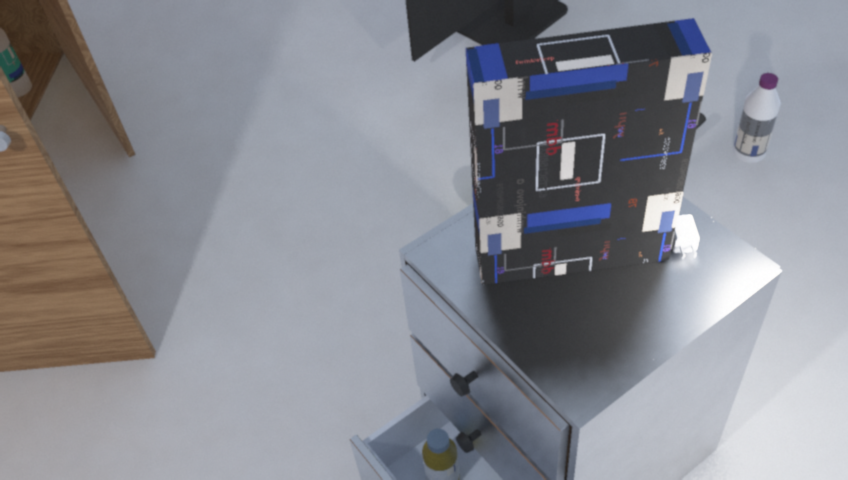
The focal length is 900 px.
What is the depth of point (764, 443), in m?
1.31
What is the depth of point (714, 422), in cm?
121.0
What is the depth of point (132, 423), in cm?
141.4
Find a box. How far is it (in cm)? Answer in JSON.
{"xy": [582, 147], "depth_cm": 86.5}
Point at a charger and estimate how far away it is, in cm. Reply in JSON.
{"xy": [685, 236], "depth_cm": 100.4}
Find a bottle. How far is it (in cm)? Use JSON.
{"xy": [440, 456], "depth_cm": 121.8}
